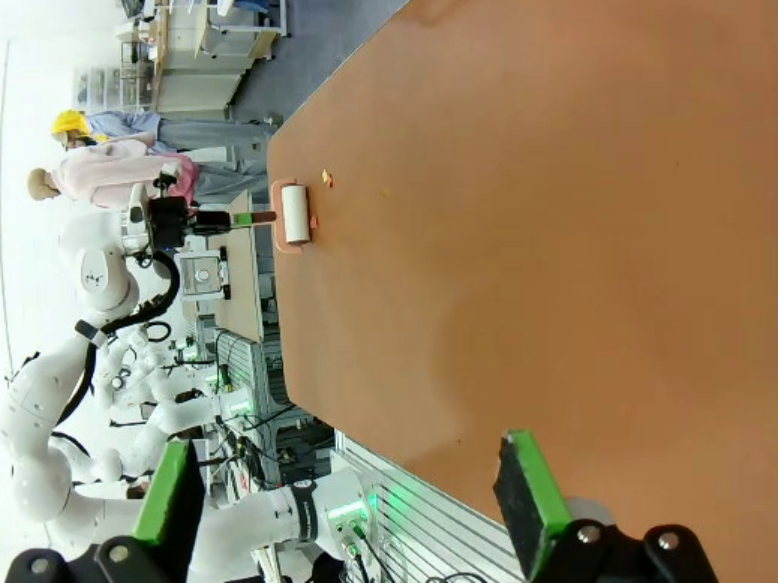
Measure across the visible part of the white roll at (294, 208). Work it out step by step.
True size ≈ 10.6 cm
Endpoints: (293, 184), (297, 243)
Size in the image = √((297 - 293)² + (243 - 184)²) = 59 px
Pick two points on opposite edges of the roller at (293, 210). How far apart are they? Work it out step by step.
True size ≈ 12.9 cm
Endpoints: (291, 181), (296, 251)
Size in the image = √((296 - 291)² + (251 - 181)²) = 70 px
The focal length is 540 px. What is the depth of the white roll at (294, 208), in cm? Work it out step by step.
Distance = focal length × true size / size in the image = 540 × 10.6 / 59 = 97.0 cm
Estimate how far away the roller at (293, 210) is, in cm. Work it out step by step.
Distance = focal length × true size / size in the image = 540 × 12.9 / 70 = 99.5 cm
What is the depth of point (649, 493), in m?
0.354
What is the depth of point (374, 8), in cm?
229.2
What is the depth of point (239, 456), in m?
2.611
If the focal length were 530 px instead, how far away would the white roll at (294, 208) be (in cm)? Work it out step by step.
Distance = focal length × true size / size in the image = 530 × 10.6 / 59 = 95.2 cm
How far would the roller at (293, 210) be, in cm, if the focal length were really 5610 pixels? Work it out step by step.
Distance = focal length × true size / size in the image = 5610 × 12.9 / 70 = 1033.8 cm
